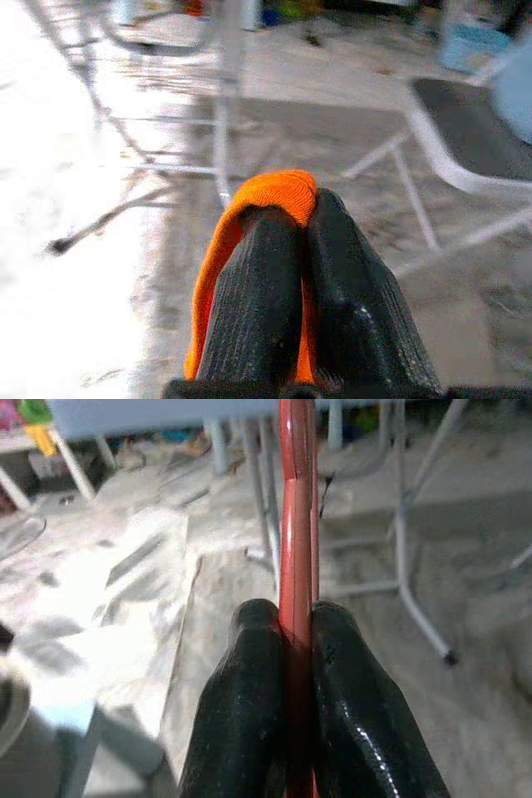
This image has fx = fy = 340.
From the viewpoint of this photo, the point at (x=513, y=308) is 903 millimetres away.
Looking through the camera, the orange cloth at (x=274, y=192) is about 80 millimetres away.
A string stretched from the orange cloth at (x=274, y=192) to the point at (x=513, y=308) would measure 1100 millimetres.
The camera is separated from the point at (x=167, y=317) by 795 millimetres.
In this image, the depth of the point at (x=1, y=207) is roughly 917 millimetres.
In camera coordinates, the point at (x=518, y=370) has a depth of 809 millimetres.
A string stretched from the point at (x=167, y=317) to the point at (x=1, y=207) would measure 567 millimetres.
